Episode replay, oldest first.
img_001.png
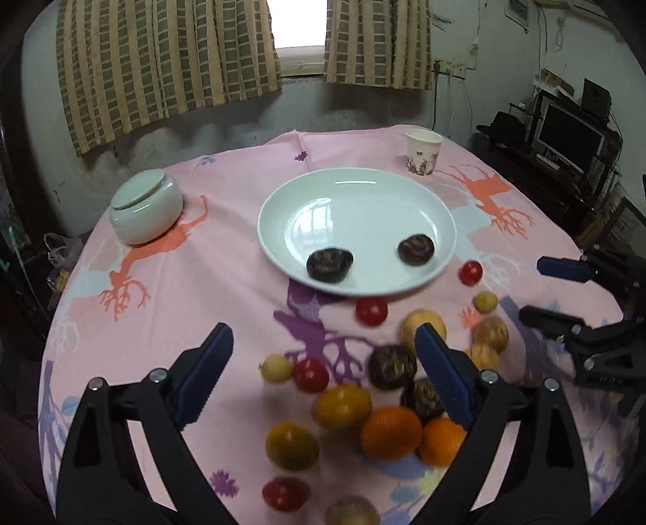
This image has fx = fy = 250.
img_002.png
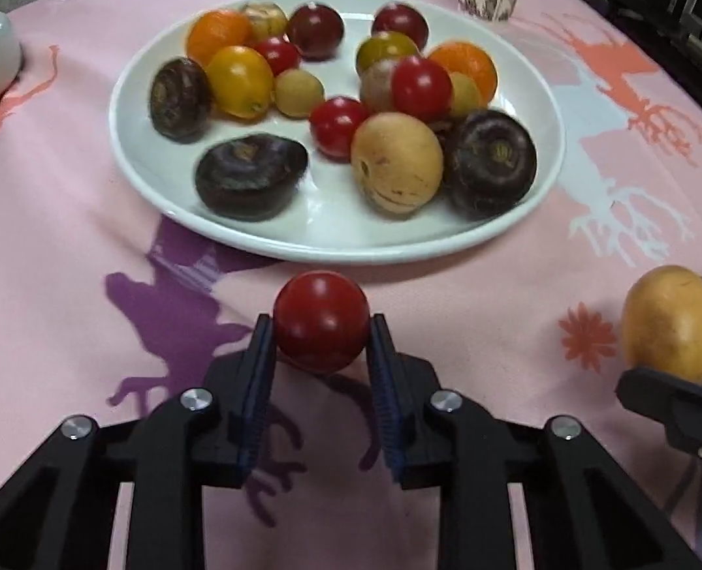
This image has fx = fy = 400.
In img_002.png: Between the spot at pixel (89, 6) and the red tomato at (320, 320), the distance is 42.8 cm.
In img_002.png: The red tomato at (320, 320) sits 11.7 cm from the camera.
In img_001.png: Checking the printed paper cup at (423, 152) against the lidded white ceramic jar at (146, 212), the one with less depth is the lidded white ceramic jar.
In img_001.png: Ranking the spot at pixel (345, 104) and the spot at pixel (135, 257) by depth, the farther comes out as the spot at pixel (345, 104).
